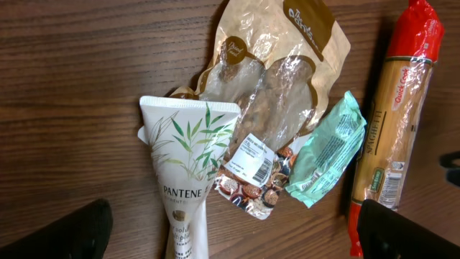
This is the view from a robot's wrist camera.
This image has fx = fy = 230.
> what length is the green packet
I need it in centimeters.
Approximately 12.5 cm
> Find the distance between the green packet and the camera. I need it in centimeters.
Approximately 25.3 cm
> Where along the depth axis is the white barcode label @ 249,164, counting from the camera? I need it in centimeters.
Approximately 22.2 cm
